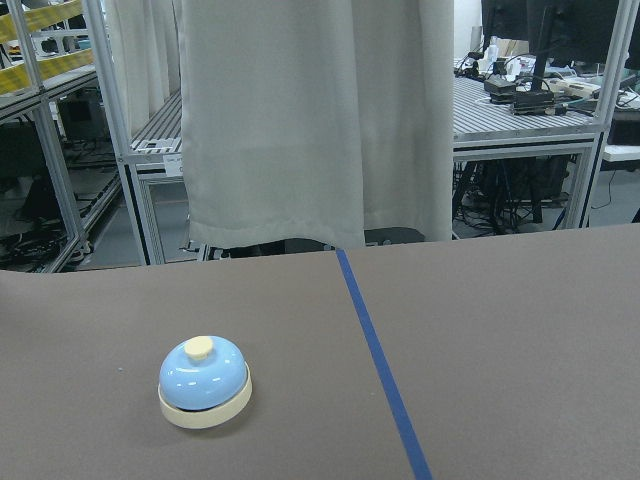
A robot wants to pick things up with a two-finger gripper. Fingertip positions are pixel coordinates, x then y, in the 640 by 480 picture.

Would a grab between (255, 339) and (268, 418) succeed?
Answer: No

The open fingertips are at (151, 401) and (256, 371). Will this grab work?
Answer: Yes

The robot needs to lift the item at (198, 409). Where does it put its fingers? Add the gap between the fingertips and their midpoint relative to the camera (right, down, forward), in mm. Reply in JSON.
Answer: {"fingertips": [[151, 402], [253, 363]], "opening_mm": 74, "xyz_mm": [-82, 100, 331]}

